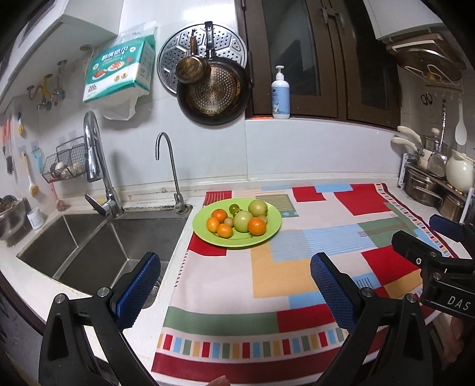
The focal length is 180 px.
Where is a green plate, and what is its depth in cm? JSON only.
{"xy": [240, 240], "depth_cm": 37.5}
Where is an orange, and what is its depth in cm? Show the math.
Position in the image: (256, 227)
Edge pixels: (248, 226), (266, 226)
Apparent size = 266 - 248 = 18 px
Actual size ≈ 3.8 cm
Distance = focal length * actual size / apparent size = 180 * 3.8 / 18 = 38.0 cm
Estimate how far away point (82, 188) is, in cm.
64.1
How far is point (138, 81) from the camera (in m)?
0.37
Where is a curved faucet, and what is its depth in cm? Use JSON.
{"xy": [180, 208], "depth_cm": 52.9}
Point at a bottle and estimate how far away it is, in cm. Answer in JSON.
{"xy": [281, 89], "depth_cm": 48.1}
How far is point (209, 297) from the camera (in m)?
0.26
